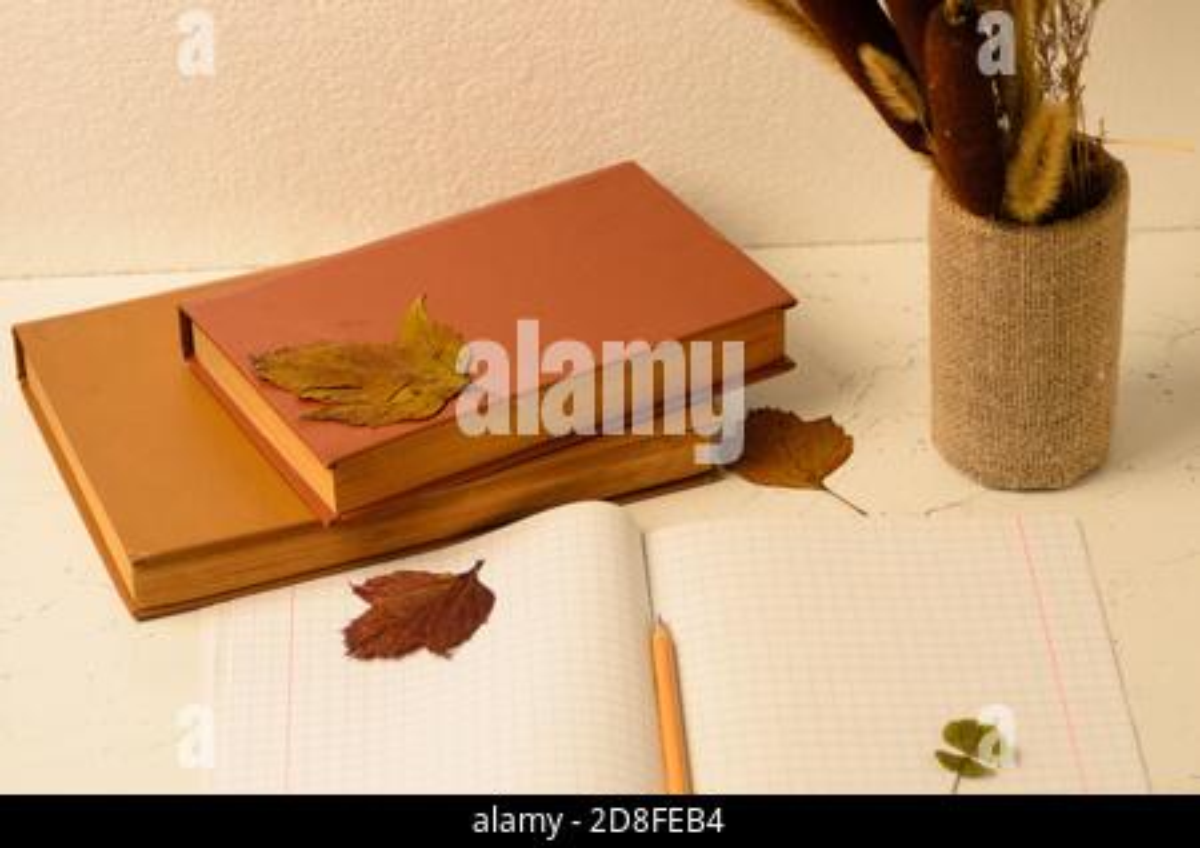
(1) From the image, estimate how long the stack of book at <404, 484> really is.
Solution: 0.30 m
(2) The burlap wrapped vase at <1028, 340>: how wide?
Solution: 0.08 m
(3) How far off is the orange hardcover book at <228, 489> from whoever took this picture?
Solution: 1.60 m
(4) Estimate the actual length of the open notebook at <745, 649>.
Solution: 0.34 m
